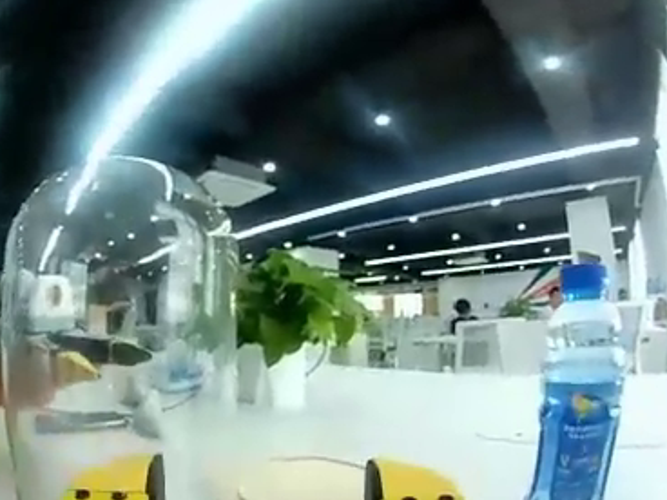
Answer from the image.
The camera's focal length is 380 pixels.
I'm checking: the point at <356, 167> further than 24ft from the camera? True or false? False
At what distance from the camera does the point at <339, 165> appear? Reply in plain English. It's roughly 13.4ft from the lens.
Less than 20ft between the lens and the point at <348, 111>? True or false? True
